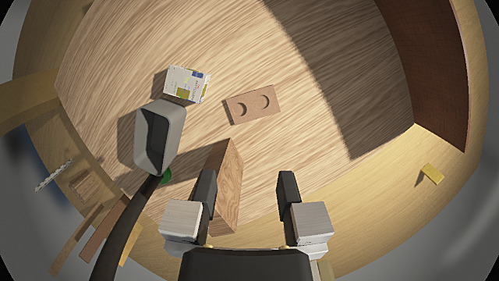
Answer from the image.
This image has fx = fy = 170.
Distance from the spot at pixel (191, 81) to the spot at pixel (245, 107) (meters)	0.153
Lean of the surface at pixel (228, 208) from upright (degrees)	0
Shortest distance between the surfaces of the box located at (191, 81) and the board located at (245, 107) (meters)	0.057
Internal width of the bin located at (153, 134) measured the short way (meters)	0.094
